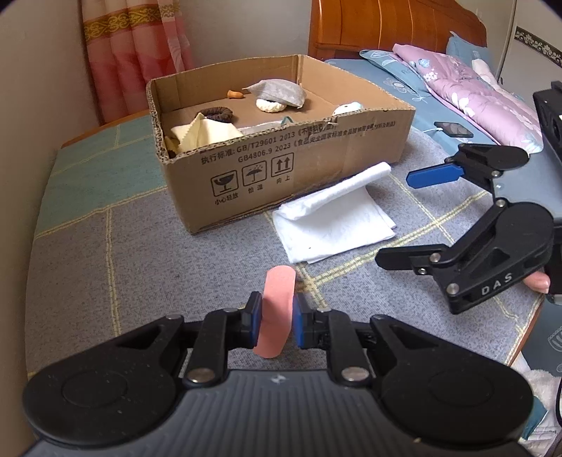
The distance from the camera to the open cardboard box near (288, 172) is 21.1 centimeters.
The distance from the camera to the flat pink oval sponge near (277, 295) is 15.8 centimeters.
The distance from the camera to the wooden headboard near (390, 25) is 92.9 centimeters.
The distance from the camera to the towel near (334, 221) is 21.7 centimeters.
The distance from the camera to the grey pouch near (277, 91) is 30.8 centimeters.
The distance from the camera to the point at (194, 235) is 21.2 centimeters.
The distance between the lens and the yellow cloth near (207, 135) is 24.3 centimeters.
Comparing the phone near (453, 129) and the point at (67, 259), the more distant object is the phone near (453, 129).
